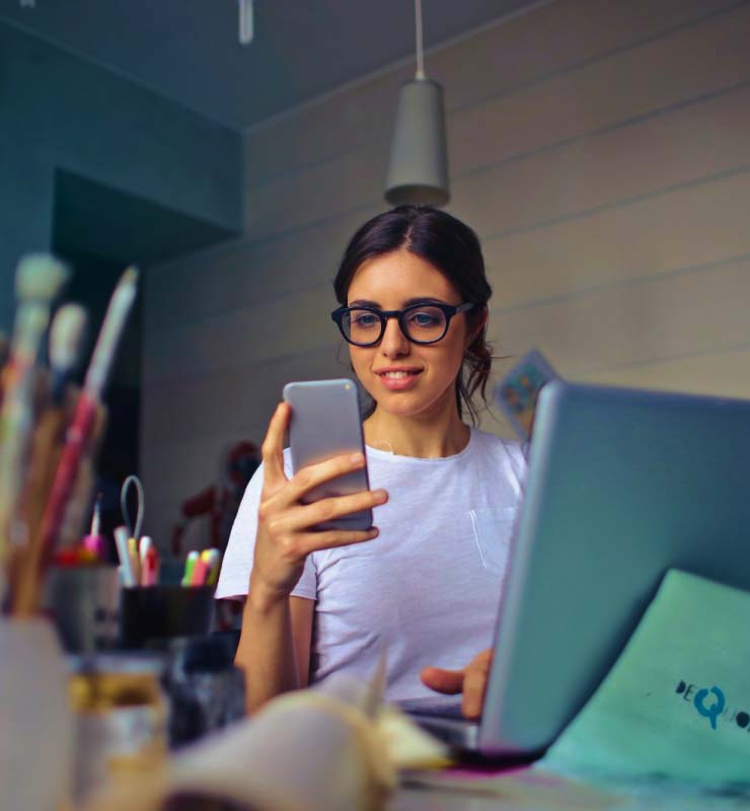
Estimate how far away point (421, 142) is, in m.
2.54
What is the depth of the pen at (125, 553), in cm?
70.5
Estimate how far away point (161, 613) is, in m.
0.60
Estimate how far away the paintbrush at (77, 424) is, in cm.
46.7
